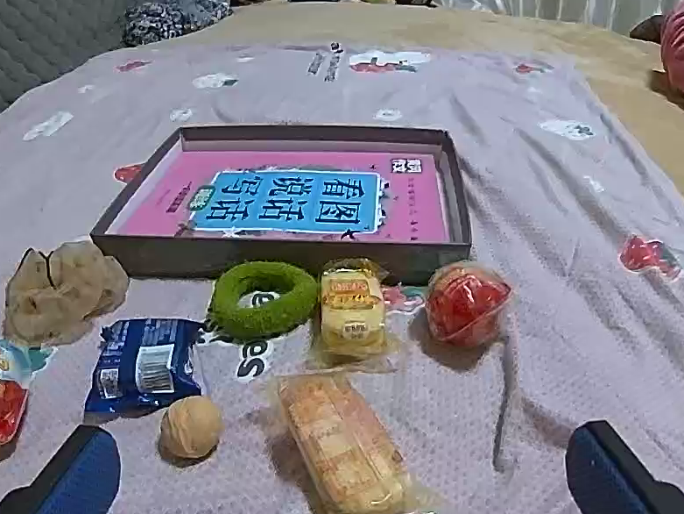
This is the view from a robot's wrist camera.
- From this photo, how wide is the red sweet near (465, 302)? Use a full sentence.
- The width of the red sweet near (465, 302) is 4.4 cm.
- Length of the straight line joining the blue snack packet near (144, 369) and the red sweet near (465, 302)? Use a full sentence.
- The estimated distance from the red sweet near (465, 302) to the blue snack packet near (144, 369) is 18.8 cm.
